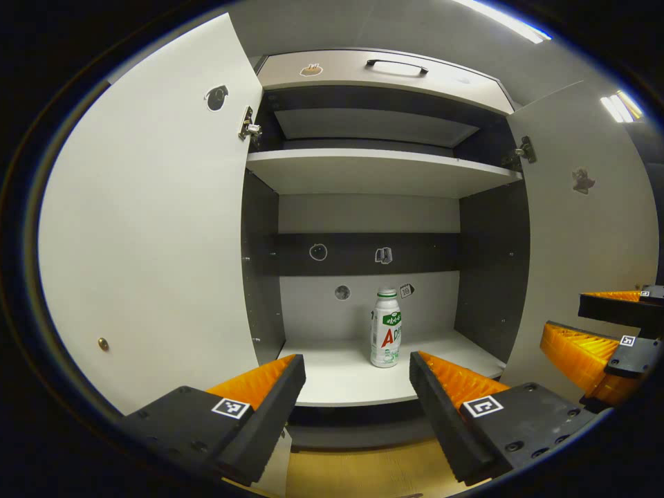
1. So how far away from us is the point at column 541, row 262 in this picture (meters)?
0.239 meters
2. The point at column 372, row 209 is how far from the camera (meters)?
0.551 meters
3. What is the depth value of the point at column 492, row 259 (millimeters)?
400 millimeters
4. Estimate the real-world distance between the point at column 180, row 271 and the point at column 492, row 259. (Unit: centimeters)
54.6 centimeters
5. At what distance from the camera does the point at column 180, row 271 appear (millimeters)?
163 millimeters
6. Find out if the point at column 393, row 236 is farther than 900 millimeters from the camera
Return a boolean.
false
